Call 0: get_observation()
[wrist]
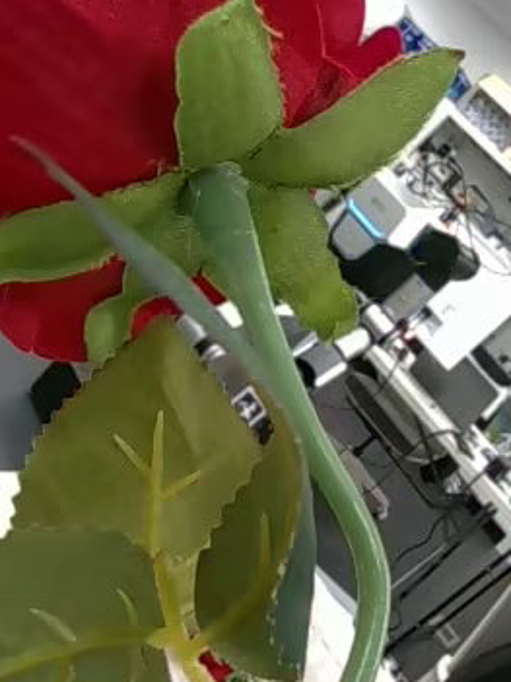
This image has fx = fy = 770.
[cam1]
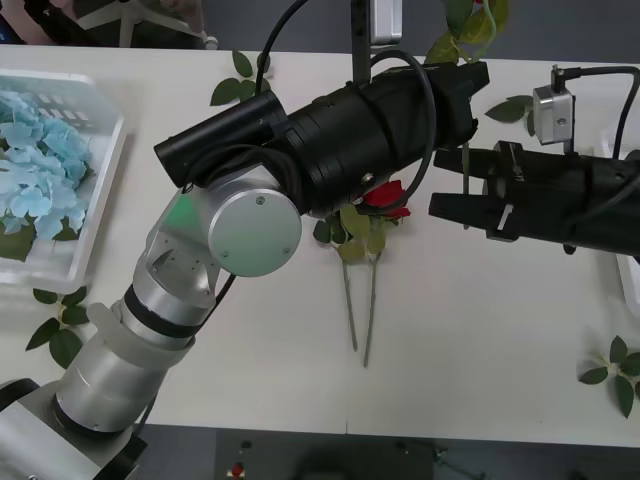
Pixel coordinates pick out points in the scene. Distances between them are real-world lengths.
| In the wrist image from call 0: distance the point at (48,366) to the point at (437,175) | 1.39 metres |
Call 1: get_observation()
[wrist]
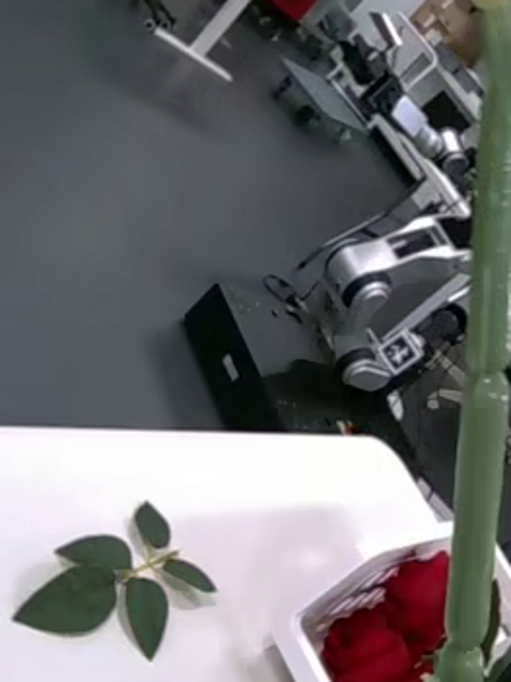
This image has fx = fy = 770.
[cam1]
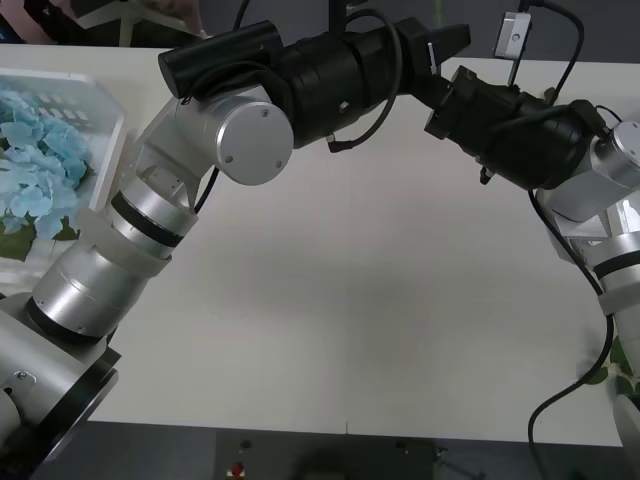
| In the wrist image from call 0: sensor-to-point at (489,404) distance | 2.94 metres |
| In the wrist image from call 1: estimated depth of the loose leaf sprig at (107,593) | 0.51 metres |
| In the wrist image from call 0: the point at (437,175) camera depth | 2.16 metres |
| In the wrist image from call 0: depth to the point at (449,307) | 2.81 metres |
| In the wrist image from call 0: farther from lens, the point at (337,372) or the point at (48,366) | the point at (48,366) |
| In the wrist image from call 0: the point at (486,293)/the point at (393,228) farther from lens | the point at (486,293) |
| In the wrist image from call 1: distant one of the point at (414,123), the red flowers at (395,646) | the point at (414,123) |
